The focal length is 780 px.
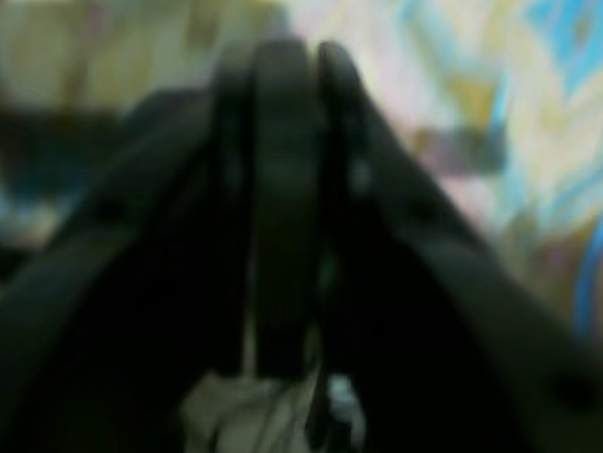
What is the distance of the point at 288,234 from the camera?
9.6 cm

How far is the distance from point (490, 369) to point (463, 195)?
14.4 centimetres

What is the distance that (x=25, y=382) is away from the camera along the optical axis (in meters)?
0.064

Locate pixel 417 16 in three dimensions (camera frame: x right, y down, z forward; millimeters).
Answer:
(30, -54, 195)

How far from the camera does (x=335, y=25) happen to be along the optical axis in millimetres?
194

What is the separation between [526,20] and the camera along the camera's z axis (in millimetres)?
198

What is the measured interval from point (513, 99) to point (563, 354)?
0.145 metres

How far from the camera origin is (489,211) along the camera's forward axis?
0.686 ft

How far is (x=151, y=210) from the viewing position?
0.281ft

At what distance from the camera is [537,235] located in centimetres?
21.2

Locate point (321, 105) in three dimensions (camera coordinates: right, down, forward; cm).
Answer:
(0.3, -1.6, 10.0)

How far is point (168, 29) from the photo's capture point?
7.42 inches

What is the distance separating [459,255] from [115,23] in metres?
0.135

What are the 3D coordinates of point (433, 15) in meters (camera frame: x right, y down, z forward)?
(0.034, -0.054, 0.196)

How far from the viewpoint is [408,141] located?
203 mm
